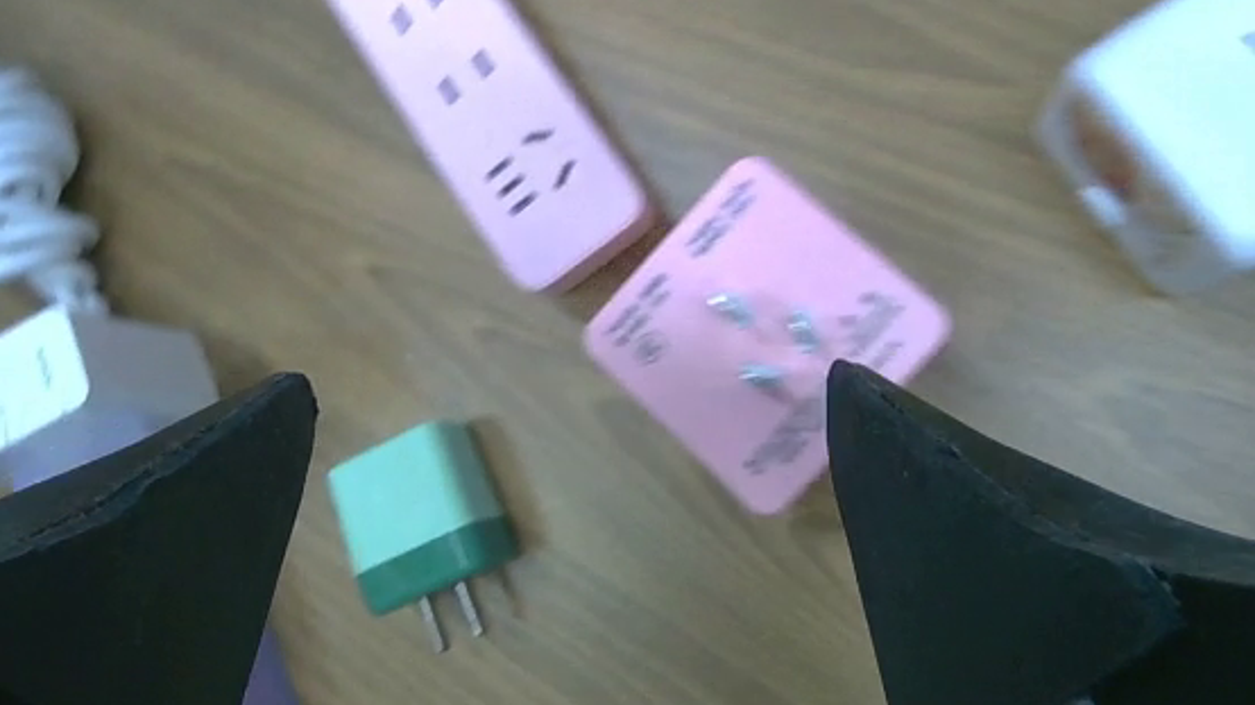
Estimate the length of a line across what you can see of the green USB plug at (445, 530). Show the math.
Real size ≈ 4.5 cm
Edges: (354, 572), (501, 506)
Apparent size = √((501 − 354)² + (572 − 506)²) = 161 px
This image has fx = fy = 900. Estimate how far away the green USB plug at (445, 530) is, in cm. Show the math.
Depth = focal length × real size ÷ apparent size = 900 × 4.5 ÷ 161 = 25.2 cm
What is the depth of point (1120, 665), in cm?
6.4
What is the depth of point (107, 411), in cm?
23.4
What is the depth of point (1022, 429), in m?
0.234
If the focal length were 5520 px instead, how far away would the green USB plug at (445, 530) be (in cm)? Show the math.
Depth = focal length × real size ÷ apparent size = 5520 × 4.5 ÷ 161 = 154.3 cm
